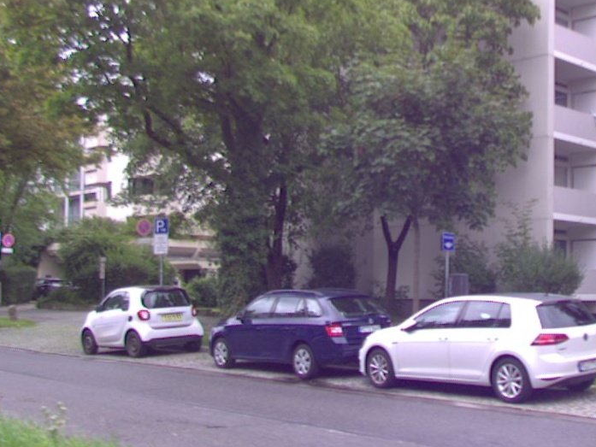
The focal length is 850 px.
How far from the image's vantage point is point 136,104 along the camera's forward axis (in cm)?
2002

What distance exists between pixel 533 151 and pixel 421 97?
1271cm

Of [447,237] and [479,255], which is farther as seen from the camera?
[479,255]

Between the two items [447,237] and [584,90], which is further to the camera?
[584,90]

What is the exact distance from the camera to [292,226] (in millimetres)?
37228

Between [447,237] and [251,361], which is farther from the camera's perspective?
[447,237]

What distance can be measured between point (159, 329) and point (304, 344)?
18.0ft

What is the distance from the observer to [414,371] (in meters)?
12.6

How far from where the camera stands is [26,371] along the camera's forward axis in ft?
55.5

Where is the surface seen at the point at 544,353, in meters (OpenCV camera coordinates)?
(3.22, 1.65, 10.79)

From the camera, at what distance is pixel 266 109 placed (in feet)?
67.6

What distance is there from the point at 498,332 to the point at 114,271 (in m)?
34.2

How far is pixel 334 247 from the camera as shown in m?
32.9

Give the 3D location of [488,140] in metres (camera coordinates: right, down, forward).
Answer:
(3.60, -1.53, 15.83)

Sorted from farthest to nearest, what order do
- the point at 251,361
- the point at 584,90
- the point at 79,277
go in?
the point at 79,277, the point at 584,90, the point at 251,361

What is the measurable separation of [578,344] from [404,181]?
518 cm

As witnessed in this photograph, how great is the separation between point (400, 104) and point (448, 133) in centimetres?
122

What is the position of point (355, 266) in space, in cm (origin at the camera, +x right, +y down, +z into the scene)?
(246, 174, 3609)

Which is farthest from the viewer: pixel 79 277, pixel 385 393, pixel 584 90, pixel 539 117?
pixel 79 277

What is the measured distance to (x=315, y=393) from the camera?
42.3 ft

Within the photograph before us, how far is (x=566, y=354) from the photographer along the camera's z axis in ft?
35.6

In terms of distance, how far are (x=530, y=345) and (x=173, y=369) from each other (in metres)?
8.21

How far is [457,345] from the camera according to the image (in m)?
11.9
